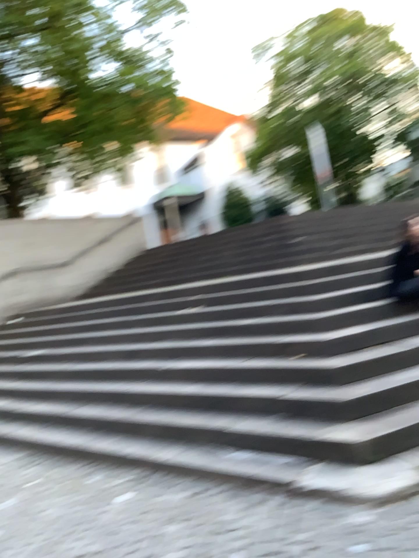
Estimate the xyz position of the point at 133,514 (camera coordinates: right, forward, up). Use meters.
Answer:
(-0.47, 2.93, -1.51)

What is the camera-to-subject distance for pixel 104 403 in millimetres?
4738

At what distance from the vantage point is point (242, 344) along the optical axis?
4.59 meters

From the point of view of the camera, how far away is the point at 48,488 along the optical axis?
3.59 meters

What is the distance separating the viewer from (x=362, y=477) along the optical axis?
8.94ft

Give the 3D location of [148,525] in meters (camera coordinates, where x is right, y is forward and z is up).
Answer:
(-0.35, 2.78, -1.49)

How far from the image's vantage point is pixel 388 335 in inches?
159

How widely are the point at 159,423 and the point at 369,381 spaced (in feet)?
6.00

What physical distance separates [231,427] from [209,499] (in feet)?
2.45

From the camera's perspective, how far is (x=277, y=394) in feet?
12.0

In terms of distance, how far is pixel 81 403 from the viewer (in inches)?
192

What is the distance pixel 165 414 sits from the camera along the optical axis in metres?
4.19

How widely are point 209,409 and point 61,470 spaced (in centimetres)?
132

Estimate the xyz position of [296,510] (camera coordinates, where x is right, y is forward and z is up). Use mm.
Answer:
(492, 2617, -1322)

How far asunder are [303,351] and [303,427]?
0.98 metres

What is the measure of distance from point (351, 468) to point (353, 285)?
96.6 inches

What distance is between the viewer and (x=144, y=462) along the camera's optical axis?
364cm
